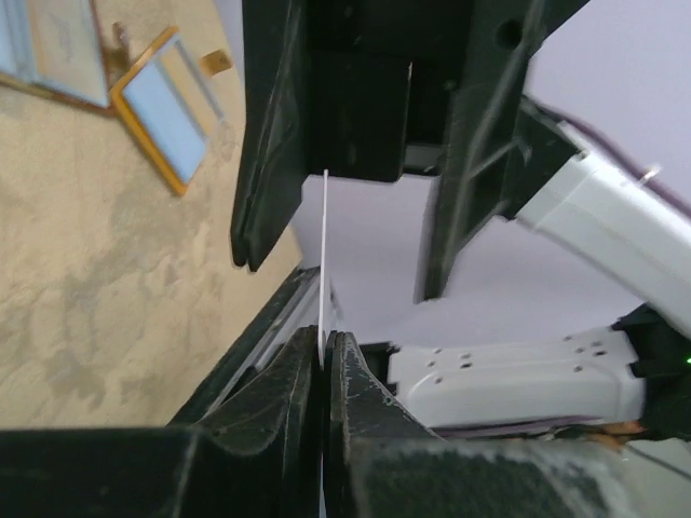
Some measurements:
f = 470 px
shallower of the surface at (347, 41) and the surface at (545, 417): The surface at (347, 41)
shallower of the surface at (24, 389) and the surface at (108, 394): The surface at (24, 389)
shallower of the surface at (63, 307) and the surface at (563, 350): The surface at (63, 307)
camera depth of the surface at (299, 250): 0.68 metres
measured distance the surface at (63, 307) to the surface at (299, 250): 0.40 metres
